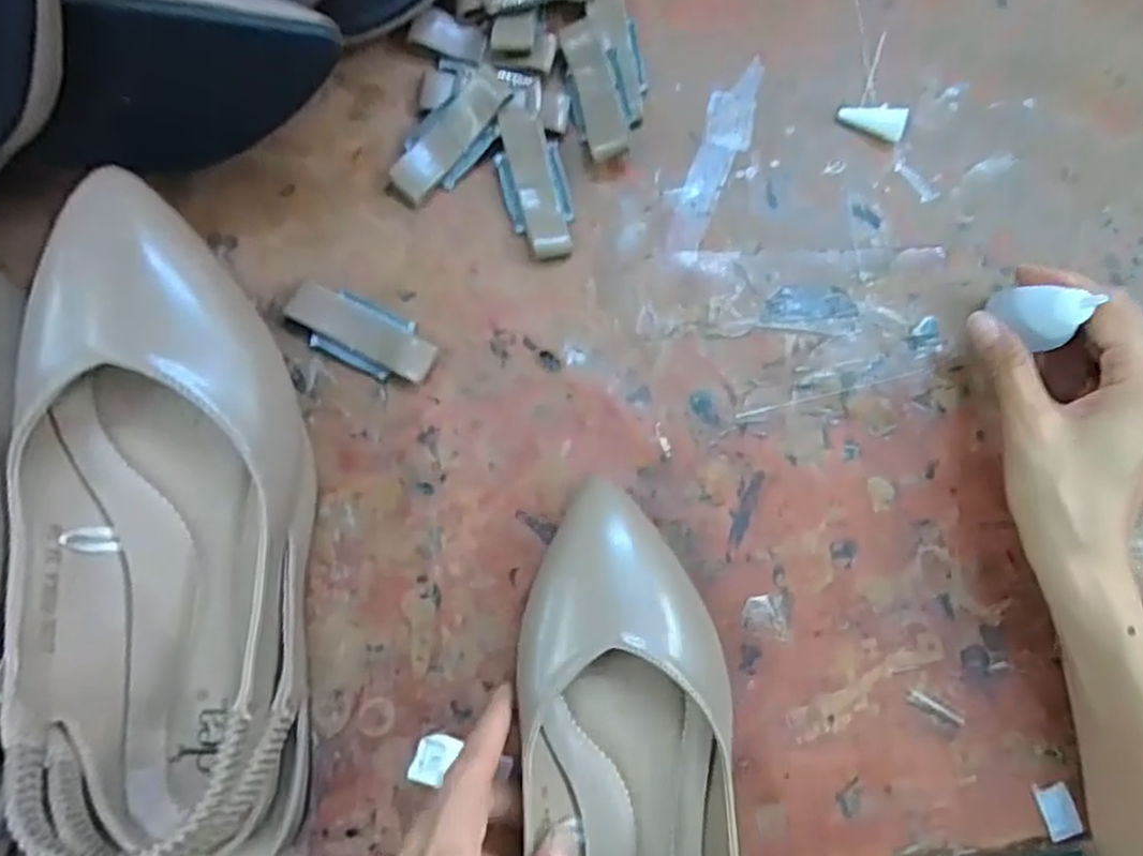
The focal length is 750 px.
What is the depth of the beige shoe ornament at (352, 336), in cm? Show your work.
Edges: (286, 301), (432, 368)
True size ≈ 7.0 cm
Apparent size = √((432 - 286)² + (368 - 301)²) = 161 px
Depth = focal length · true size / apparent size = 750 · 7.0 / 161 = 32.6 cm
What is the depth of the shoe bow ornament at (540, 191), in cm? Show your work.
Edges: (516, 103), (553, 259)
True size ≈ 7.3 cm
Apparent size = √((553 - 516)² + (259 - 103)²) = 160 px
Depth = focal length · true size / apparent size = 750 · 7.3 / 160 = 34.2 cm
